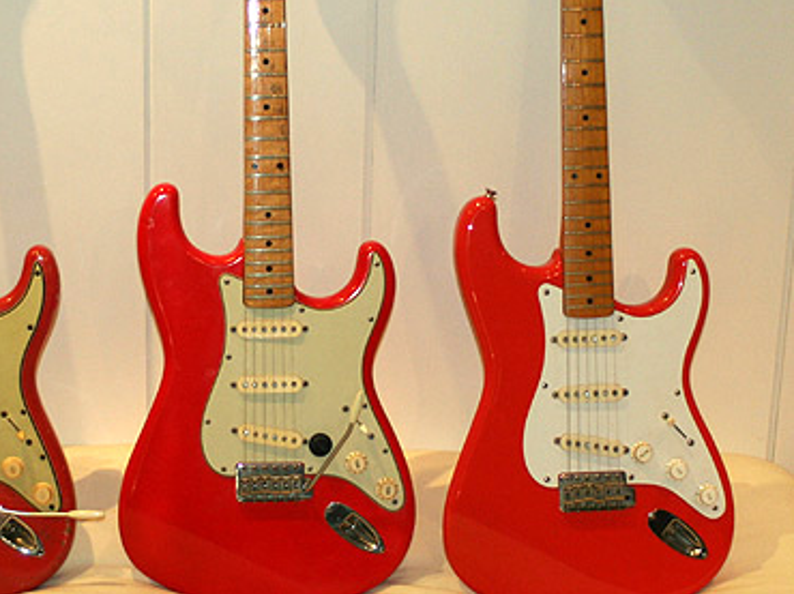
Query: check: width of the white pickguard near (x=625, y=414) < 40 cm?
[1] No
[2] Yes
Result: 2
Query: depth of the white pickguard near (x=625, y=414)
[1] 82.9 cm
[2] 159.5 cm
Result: 2
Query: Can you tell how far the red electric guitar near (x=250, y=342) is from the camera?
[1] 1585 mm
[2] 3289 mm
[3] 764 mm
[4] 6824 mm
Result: 1
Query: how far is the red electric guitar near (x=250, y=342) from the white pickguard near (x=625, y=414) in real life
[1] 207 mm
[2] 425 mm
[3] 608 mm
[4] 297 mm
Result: 2
